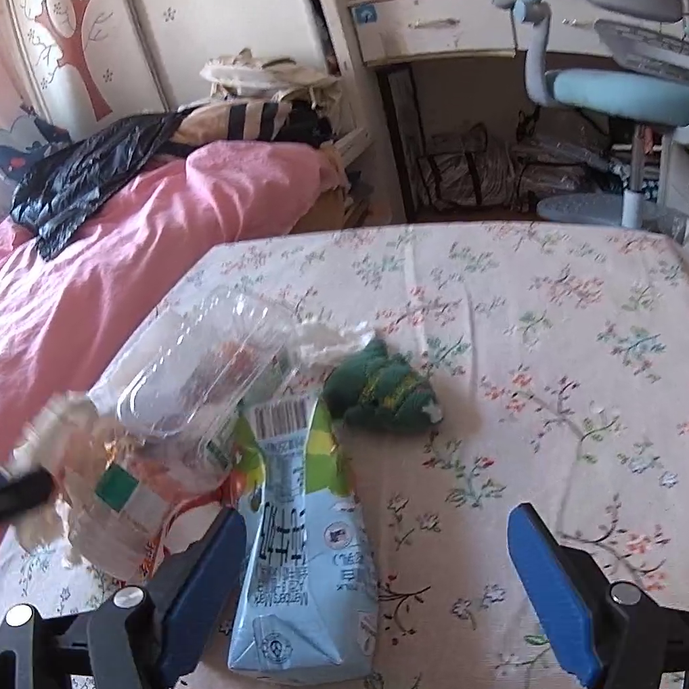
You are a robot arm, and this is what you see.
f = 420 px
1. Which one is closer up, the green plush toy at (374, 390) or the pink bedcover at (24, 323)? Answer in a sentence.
The green plush toy is closest.
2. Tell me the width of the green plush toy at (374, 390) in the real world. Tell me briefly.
About 0.06 m, judging by the image.
